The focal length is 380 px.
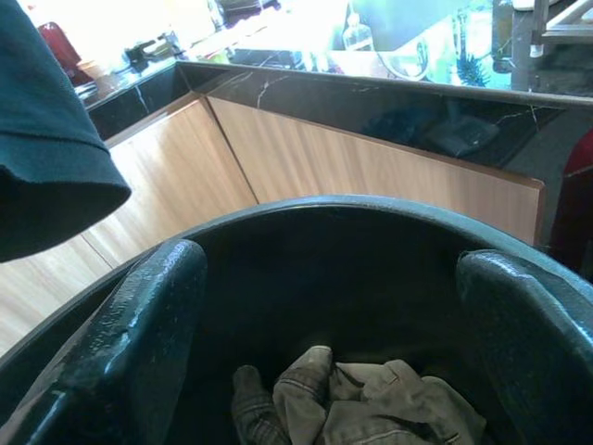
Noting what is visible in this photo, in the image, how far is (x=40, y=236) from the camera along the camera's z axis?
0.209 m

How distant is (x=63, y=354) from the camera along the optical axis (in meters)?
0.059

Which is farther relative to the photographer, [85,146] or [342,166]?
[342,166]

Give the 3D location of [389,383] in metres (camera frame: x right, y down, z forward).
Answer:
(0.062, 0.110, 0.260)

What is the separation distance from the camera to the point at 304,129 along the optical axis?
794 mm

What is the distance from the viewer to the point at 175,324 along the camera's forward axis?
7.8 cm

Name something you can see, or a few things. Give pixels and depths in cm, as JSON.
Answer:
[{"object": "crumpled khaki garment", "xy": [372, 399], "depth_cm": 26.5}]

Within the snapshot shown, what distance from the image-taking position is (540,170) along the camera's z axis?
1.274 feet

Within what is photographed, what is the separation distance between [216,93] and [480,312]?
1.092 m

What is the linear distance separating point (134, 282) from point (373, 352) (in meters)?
0.232

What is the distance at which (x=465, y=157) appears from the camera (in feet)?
1.526

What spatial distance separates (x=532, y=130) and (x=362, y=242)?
0.268m

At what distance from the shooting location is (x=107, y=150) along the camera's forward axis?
21.8cm

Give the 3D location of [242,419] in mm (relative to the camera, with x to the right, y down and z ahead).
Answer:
(-40, 138, 267)

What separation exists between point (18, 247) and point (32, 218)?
2.6 cm

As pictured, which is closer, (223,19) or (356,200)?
(356,200)

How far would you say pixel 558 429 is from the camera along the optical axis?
0.216 ft

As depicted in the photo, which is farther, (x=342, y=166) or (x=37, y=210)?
(x=342, y=166)
